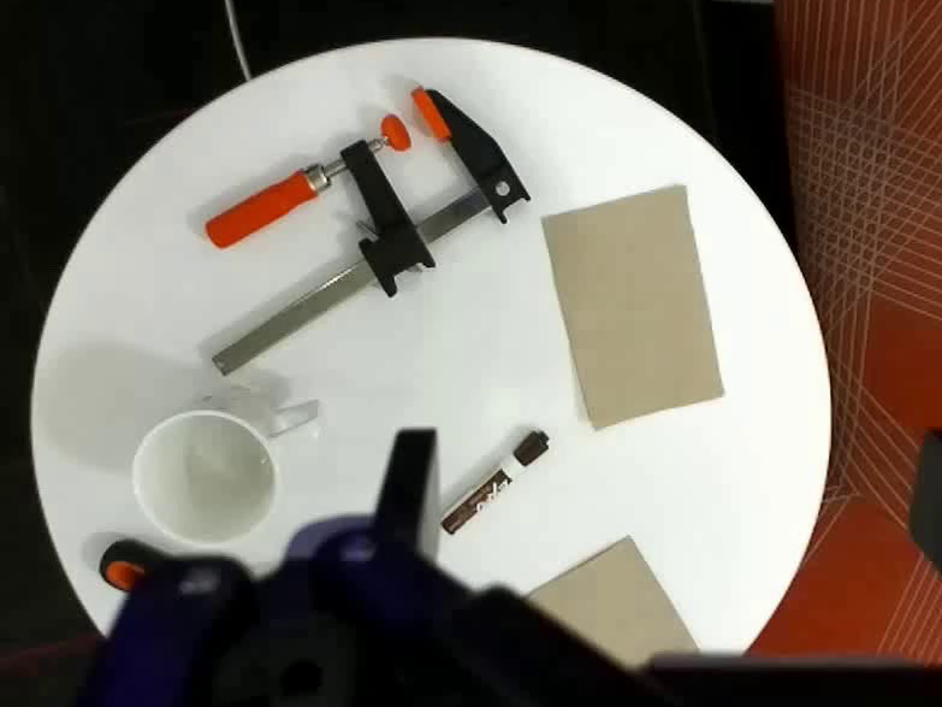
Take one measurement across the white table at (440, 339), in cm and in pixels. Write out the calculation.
Physical span ≈ 57.5 cm
Edges: (46, 325), (823, 354)
Apparent span = √((823 - 46)² + (354 - 325)²) = 778 px
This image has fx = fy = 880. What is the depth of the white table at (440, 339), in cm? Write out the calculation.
Distance = focal length × physical span / apparent span = 880 × 57.5 / 778 = 65.0 cm
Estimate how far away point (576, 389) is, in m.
0.676
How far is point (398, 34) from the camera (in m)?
1.290
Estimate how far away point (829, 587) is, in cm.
107.8
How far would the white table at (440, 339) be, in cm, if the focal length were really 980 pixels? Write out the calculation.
Distance = focal length × physical span / apparent span = 980 × 57.5 / 778 = 72.4 cm
